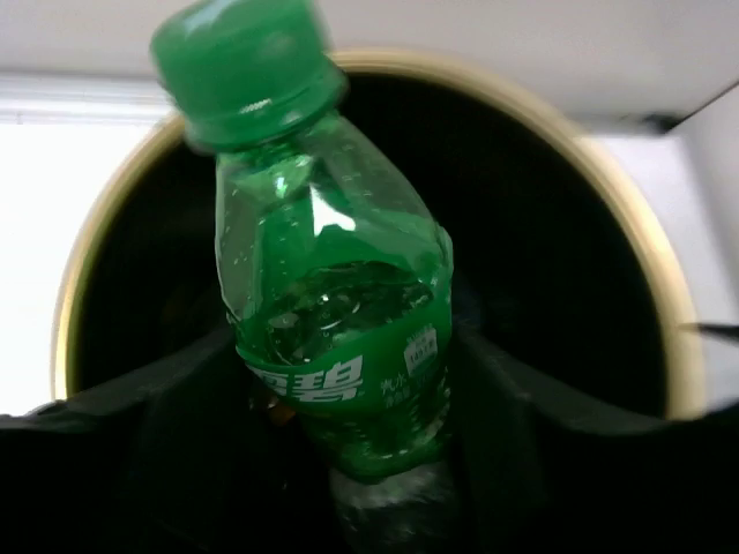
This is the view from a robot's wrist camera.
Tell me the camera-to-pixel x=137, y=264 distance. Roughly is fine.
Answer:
166 mm
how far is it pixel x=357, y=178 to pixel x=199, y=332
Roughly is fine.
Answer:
130 mm
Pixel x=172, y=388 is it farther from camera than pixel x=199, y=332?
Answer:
No
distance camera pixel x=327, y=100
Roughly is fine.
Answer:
102 mm
